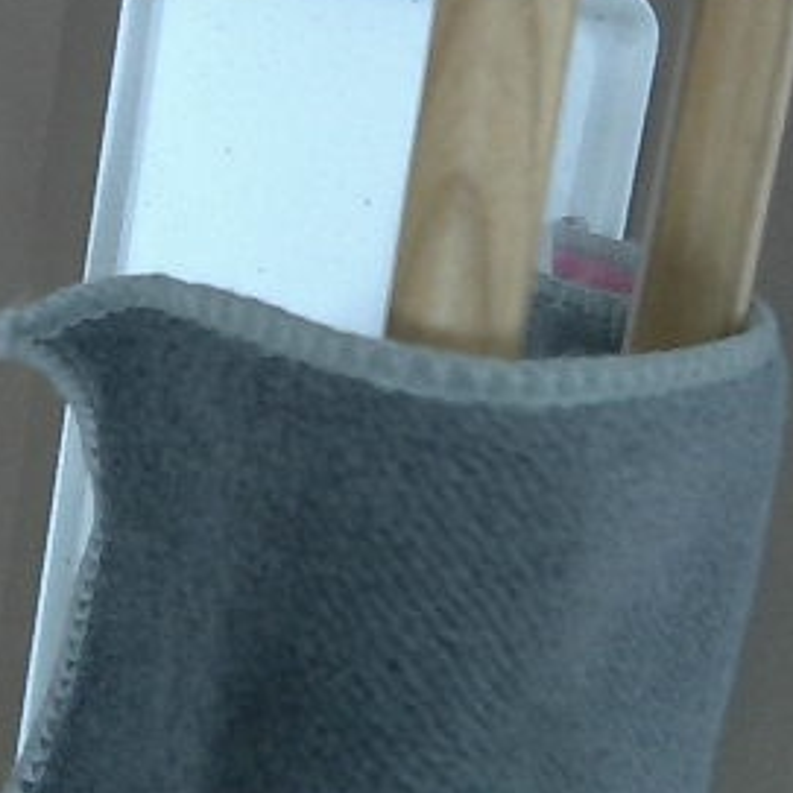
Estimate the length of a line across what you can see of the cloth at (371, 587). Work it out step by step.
Physical size: about 8.0 cm
Edge pixels: (79, 585), (749, 590)
Apparent size = sqrt((749 - 79)^2 + (590 - 585)^2) = 670 px
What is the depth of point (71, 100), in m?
0.262
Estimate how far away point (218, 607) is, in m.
0.148
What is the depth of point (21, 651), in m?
0.273
